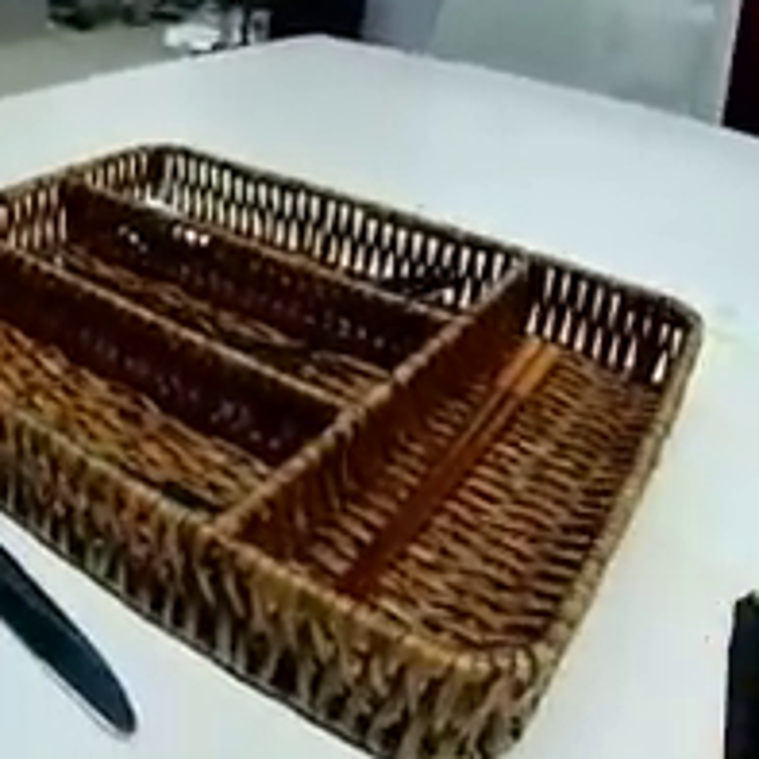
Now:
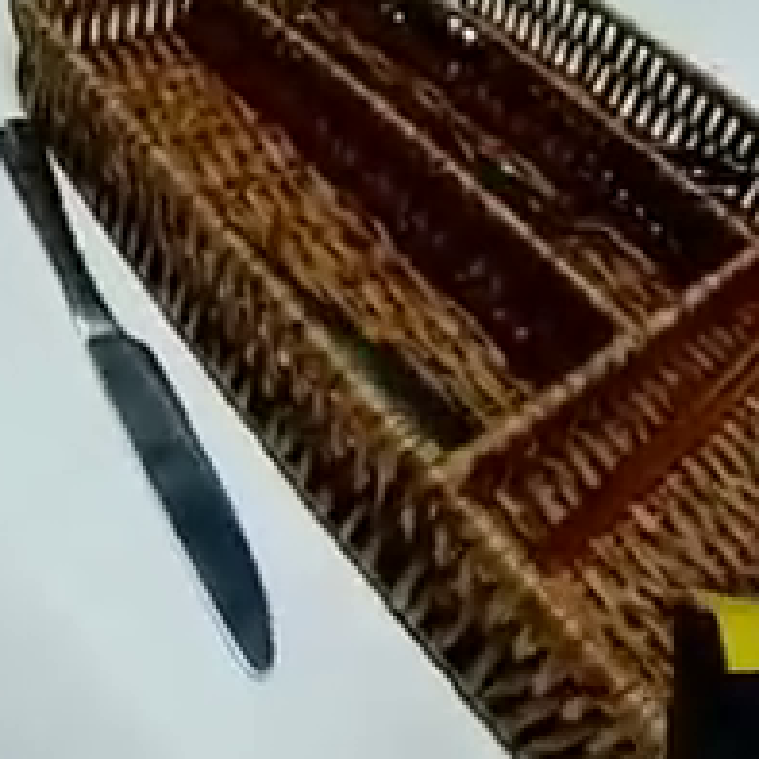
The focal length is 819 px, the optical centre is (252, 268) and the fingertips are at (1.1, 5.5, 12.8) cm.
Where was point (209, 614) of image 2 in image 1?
[74, 704]
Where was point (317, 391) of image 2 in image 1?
[112, 513]
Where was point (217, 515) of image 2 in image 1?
[62, 633]
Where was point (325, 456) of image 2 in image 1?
[133, 562]
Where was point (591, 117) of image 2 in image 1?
[306, 272]
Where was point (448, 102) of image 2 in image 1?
[188, 295]
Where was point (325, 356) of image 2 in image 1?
[108, 476]
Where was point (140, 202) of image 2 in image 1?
out of view
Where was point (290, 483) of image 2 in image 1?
[115, 596]
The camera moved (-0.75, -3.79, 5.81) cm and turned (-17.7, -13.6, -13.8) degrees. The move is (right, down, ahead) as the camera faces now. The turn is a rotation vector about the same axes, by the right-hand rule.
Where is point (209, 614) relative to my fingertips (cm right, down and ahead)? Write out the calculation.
In image 1: (74, 704)
Lens distortion: too large to triangulate
Depth ~ 18.7 cm
Right of the camera ~ -1.0 cm
Down from the camera ~ 8.5 cm
From the fingertips = (right, down, depth) - fingertips = (-1.0, 8.5, 18.7) - (1.1, 5.5, 12.8) = (-2.1, 3.0, 5.9) cm
Between the fingers? no
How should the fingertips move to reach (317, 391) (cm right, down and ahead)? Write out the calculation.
In image 1: (112, 513)
Lens distortion: small
Corrected for the turn = (112, 513) rotated by (17.7, 13.6, 13.8) degrees = (287, 237)
Parallax in y = 237 - 391 = -154 px
Pixels from centre = 237 - 268 = -31 px
Depth = (focal length * move down - pixels from centre * move ahead) / parallax = (819 * (-3.79) - (-31) * 5.81) / (-154) = (-3104.01 - (-180.11)) / (-154) = -2923.9 / (-154) = 19.0 cm
Right of the camera = (x - centre x) * depth / focal length = (317 - 252) * 19.0 / 819 = 1.5 cm
Down from the camera = (y - centre y) * depth / focal length = (391 - 268) * 19.0 / 819 = 2.9 cm
From the fingertips = (right, down, depth) - fingertips = (1.5, 2.9, 19.0) - (1.1, 5.5, 12.8) = (0.4, -2.6, 6.2) cm
Between the fingers? no
